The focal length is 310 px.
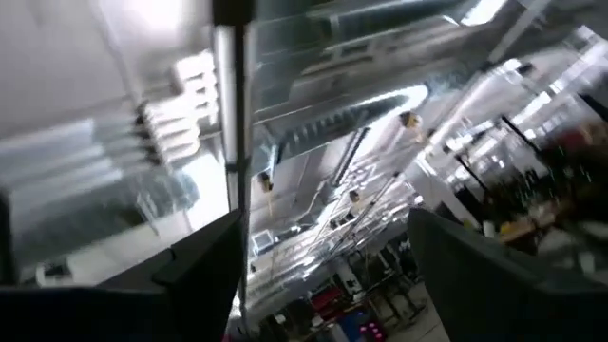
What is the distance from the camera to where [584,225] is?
278.5 centimetres

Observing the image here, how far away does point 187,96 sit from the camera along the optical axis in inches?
80.28

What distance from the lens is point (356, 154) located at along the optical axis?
4.745 m

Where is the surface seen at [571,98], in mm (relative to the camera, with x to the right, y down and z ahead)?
(3817, -1007, 4350)

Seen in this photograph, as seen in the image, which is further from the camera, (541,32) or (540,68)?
(540,68)

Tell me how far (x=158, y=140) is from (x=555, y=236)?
3.609 m

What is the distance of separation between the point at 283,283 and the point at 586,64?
610.4cm

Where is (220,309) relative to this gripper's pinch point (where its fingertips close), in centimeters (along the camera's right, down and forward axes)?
(-3.2, 1.9, -2.7)

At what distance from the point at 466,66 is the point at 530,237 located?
7.040ft

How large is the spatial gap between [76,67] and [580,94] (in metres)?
5.694

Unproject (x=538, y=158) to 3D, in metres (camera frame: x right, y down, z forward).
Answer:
(2.663, -0.125, 3.463)

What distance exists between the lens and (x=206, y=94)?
212.7cm

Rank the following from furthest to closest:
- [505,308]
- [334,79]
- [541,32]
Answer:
1. [541,32]
2. [334,79]
3. [505,308]

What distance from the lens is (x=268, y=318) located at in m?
6.639

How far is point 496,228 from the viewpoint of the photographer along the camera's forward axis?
347.9 centimetres

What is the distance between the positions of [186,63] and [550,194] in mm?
3575

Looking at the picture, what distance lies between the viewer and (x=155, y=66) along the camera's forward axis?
1713 mm

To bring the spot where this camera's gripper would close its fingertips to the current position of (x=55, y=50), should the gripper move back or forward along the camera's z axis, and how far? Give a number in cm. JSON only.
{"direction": "forward", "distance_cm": 125.0}

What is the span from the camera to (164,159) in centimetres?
237.3

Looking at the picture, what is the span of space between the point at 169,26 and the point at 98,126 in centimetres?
77.0

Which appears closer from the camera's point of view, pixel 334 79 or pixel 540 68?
pixel 334 79

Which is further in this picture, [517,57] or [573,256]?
[517,57]

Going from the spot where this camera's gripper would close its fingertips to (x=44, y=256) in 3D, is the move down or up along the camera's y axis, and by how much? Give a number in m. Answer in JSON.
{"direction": "down", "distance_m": 0.672}

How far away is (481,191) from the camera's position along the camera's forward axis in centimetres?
404.0

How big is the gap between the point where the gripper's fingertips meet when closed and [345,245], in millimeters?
6553

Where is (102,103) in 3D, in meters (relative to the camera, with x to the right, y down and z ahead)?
(-1.119, -0.369, 1.707)

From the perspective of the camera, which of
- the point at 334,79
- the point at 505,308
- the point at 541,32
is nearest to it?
the point at 505,308
